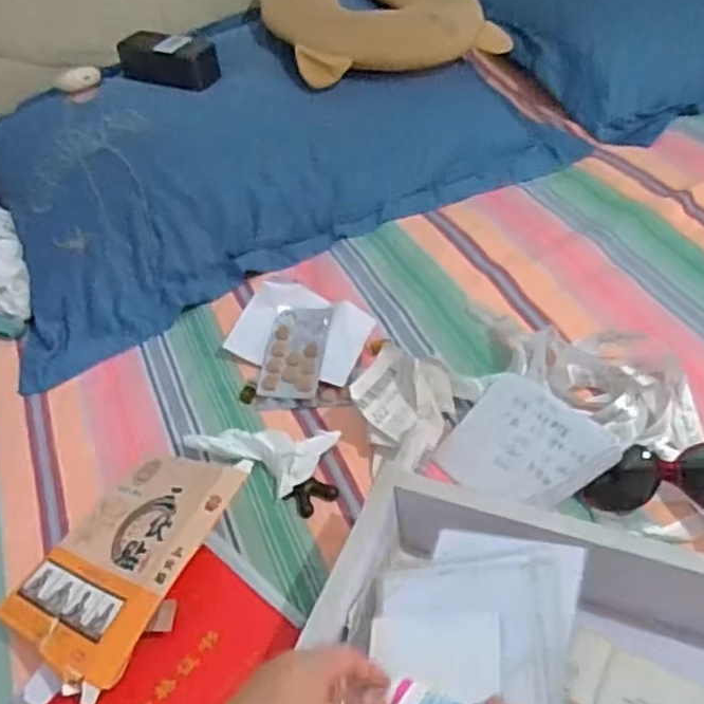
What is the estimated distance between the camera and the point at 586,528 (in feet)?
1.67

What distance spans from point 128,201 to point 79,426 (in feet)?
0.88

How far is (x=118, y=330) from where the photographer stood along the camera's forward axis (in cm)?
80.8

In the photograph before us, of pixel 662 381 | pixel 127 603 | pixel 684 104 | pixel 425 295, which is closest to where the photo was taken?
pixel 127 603

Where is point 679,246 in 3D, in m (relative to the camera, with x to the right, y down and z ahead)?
(0.358, -0.115, 0.802)

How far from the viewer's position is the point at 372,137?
0.94 meters

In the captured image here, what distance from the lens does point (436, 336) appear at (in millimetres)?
756

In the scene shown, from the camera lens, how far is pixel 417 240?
2.862 ft

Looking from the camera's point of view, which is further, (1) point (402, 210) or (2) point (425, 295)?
(1) point (402, 210)

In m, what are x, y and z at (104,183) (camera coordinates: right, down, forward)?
(-0.282, -0.192, 0.833)

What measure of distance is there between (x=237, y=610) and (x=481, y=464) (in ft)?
0.78

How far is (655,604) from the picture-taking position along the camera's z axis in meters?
0.53

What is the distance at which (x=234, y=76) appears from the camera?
3.175 ft

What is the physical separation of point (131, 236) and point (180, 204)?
0.07m

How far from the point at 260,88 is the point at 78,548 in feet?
2.07

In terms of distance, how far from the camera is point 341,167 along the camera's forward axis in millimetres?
912

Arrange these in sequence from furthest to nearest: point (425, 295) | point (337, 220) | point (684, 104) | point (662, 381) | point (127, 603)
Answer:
point (684, 104)
point (337, 220)
point (425, 295)
point (662, 381)
point (127, 603)

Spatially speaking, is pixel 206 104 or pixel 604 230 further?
pixel 206 104

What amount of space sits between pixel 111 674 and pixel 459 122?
2.550 ft

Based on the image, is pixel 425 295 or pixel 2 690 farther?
pixel 425 295

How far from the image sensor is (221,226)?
0.87m

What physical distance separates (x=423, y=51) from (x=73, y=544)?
0.73m

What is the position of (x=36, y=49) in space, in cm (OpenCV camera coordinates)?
(-43.6, -41.9, 101.1)
